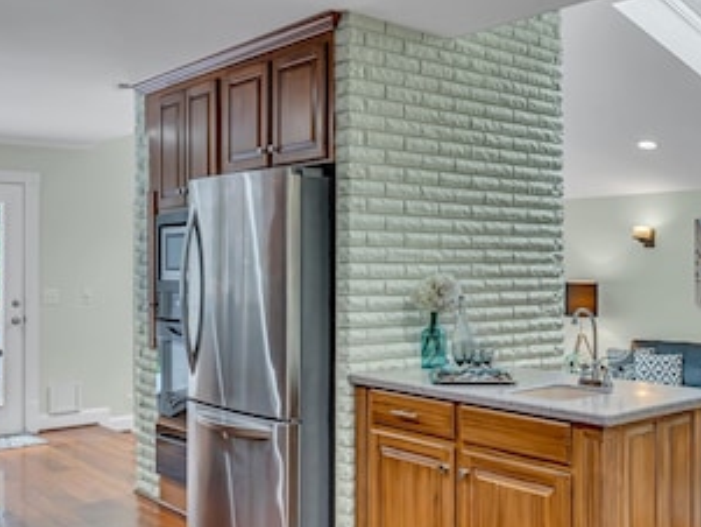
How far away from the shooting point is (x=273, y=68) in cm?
395

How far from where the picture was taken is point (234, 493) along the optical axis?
386 centimetres

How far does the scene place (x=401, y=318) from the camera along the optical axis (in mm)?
3745

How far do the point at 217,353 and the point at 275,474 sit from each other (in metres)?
0.64

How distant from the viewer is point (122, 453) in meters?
6.17

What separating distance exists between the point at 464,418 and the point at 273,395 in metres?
0.94

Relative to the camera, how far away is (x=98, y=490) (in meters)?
5.17

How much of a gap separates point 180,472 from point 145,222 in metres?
1.44

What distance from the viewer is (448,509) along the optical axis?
3.12 metres

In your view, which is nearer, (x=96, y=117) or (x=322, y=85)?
(x=322, y=85)

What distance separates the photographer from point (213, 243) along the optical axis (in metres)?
3.96

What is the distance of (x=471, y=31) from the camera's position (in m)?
3.84

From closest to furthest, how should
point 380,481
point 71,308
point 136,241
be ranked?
1. point 380,481
2. point 136,241
3. point 71,308

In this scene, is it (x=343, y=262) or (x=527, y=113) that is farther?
(x=527, y=113)

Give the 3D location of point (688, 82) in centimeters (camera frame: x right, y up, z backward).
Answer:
(224, 119, -567)

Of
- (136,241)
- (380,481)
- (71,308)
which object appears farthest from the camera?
(71,308)

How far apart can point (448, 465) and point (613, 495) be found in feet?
2.26

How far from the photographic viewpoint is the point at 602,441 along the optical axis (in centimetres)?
258

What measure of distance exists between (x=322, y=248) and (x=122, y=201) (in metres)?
4.21

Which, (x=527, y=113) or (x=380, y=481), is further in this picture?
(x=527, y=113)

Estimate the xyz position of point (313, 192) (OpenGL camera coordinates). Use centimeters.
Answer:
(-15, 30, -363)

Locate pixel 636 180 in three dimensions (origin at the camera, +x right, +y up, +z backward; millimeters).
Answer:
(2556, 734, -7621)

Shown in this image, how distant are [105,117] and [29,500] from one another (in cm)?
255
